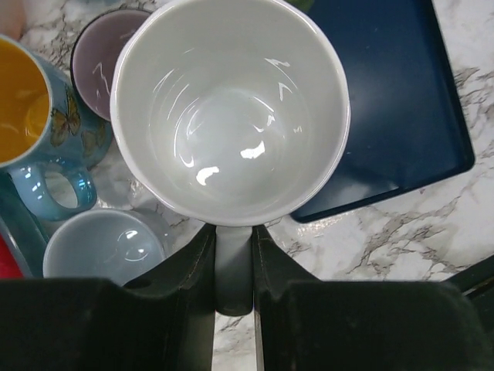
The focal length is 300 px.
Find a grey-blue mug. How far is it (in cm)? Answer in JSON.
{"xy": [71, 141], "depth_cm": 22.3}
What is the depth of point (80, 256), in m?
0.248
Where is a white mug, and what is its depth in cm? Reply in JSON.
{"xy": [230, 102], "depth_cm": 14.4}
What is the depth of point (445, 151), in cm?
33.9
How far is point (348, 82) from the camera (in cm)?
32.6
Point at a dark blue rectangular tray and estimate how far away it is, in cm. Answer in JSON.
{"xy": [409, 141], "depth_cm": 33.4}
